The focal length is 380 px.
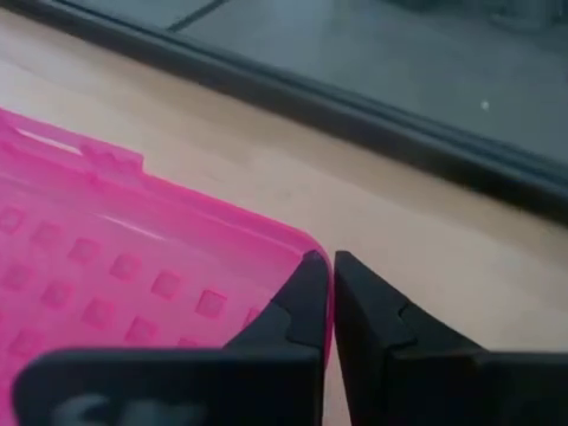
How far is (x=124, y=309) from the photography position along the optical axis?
14.2 cm

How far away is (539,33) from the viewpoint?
2253 millimetres

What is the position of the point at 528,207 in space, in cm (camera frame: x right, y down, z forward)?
(13.6, -0.3, 20.9)

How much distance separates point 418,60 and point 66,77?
6.709ft

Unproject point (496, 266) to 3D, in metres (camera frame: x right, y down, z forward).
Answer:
(0.103, 0.026, 0.182)

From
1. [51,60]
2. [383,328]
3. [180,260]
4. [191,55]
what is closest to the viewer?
[383,328]

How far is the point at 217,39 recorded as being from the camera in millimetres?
1981

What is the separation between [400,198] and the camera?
20.8cm

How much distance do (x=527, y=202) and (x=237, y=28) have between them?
7.053ft

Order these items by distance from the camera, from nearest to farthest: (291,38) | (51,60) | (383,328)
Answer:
(383,328) < (51,60) < (291,38)

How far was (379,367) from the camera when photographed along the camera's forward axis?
65mm

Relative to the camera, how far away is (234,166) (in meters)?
0.220

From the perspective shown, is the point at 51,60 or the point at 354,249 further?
the point at 51,60

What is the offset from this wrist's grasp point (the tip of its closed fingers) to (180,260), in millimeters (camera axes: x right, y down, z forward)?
(-51, 0, 35)

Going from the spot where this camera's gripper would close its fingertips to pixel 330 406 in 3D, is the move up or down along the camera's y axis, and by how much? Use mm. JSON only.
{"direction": "down", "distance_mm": 53}

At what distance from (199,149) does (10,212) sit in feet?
0.330

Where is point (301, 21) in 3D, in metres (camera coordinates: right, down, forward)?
(0.100, -1.101, 2.191)

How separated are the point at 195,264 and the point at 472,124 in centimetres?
178.6

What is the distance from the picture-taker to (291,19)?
220.4 cm

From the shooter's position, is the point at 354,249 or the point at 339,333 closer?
the point at 339,333

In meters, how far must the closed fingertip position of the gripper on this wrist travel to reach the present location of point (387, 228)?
0.095

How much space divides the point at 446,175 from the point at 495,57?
2.275 m

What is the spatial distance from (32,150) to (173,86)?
0.411 feet

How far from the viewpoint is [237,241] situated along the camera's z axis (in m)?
0.140

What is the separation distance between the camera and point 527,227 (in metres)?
0.198

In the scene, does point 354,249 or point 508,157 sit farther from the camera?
point 508,157

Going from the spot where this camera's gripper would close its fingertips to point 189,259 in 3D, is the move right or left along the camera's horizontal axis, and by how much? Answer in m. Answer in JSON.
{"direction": "left", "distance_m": 0.048}
